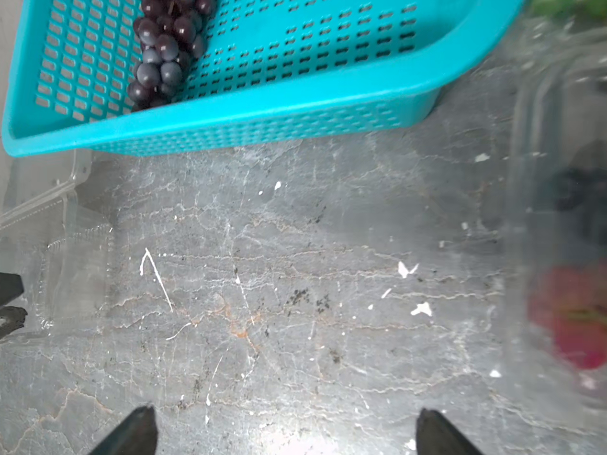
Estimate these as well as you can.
**Question:** Should the TCP slide left or right to align with the teal basket at x=246, y=111?
A. left
B. right
**Answer:** A

**Question:** How deep is the teal basket at x=246, y=111 relative to the fingertips, in the gripper's pointing direction?
A. 14 centimetres
B. 9 centimetres
**Answer:** B

